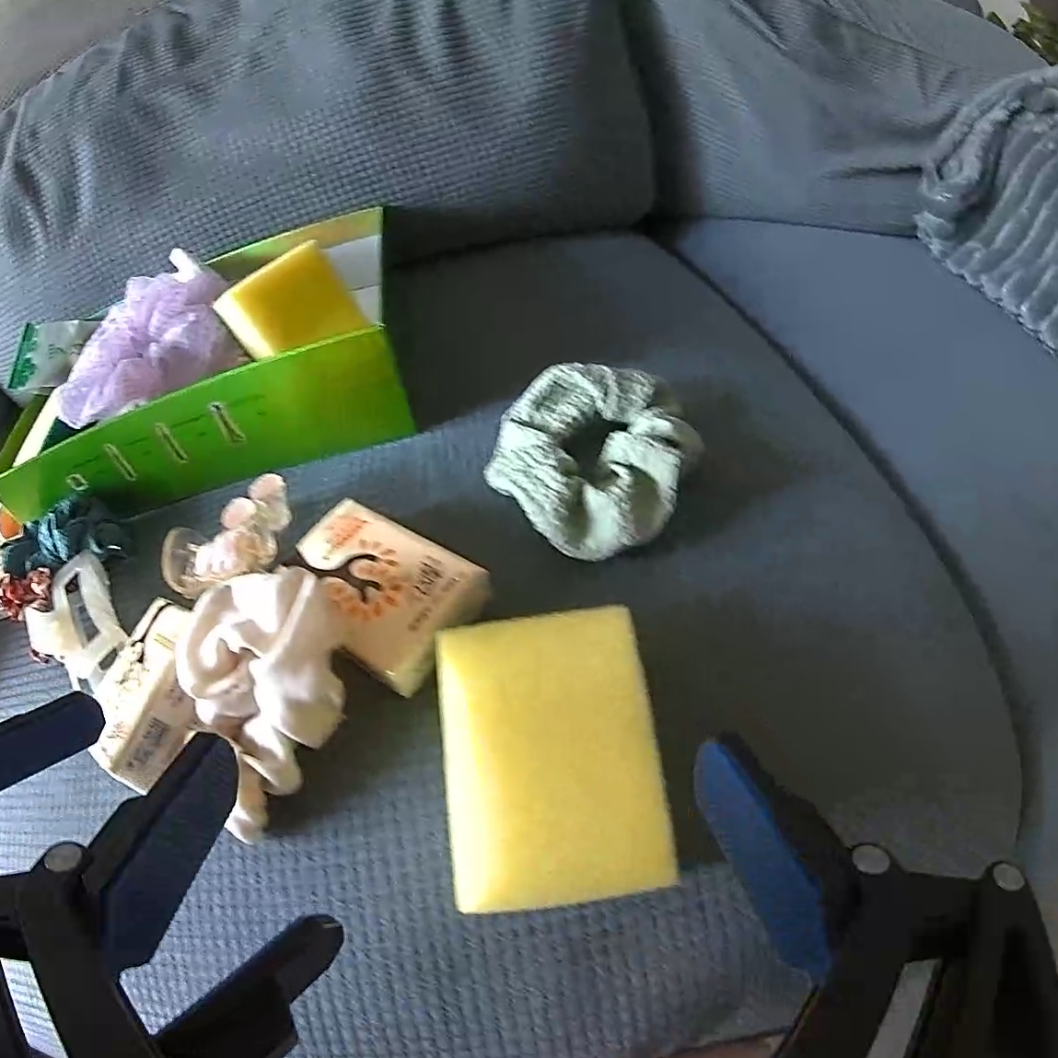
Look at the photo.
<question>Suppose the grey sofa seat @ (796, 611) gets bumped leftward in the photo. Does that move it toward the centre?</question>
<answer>yes</answer>
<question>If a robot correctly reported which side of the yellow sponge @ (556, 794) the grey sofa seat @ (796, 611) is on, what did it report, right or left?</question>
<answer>right</answer>
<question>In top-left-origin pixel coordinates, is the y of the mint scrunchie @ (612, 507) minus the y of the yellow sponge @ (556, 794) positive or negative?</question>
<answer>negative</answer>
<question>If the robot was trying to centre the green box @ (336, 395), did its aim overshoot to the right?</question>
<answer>yes</answer>
